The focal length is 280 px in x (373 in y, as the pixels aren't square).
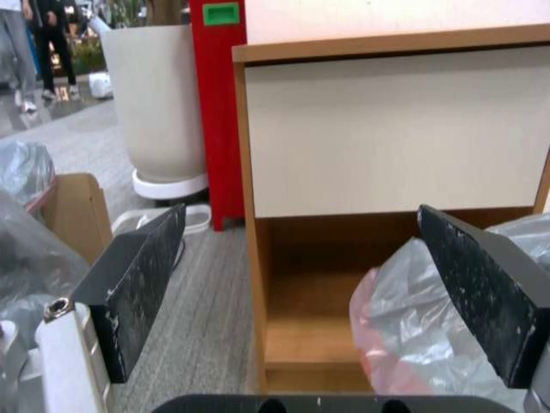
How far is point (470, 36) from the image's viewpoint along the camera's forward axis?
0.932 feet

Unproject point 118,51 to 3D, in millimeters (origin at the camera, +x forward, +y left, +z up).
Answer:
(854, 485, 360)

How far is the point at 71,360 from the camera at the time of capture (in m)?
0.06

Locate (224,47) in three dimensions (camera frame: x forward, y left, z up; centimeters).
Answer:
(77.5, 14.4, 33.3)

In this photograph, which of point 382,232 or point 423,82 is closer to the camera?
point 423,82

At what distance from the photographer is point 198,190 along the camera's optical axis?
105.5cm

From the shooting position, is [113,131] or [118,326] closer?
[118,326]

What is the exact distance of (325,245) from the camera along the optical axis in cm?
72.0

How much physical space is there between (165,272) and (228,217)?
853mm

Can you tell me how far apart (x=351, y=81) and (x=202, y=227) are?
752 mm

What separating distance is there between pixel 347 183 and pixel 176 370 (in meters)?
0.44

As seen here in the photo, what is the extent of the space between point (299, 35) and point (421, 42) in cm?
38.9

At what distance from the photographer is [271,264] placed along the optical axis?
637 mm

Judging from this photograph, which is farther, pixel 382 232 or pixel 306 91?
pixel 382 232

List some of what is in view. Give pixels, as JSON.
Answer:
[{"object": "bag", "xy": [401, 332]}]

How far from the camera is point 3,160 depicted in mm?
630

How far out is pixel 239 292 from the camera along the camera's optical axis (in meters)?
0.71

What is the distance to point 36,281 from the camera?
0.57m
